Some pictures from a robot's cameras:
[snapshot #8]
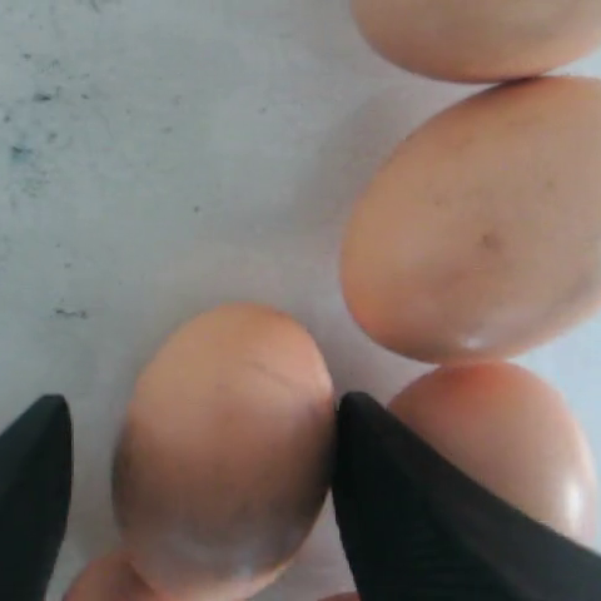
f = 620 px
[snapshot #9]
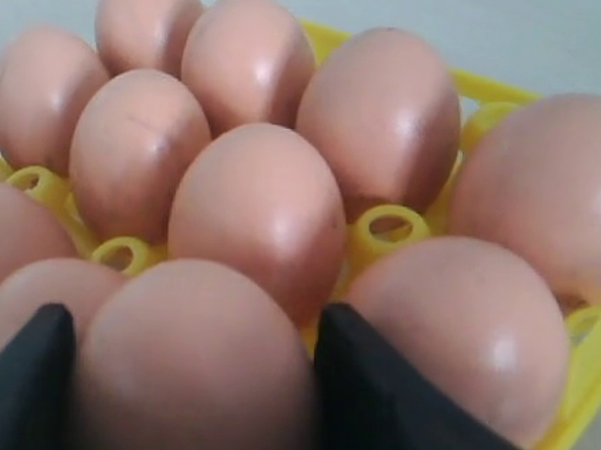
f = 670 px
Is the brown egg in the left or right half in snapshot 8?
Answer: right
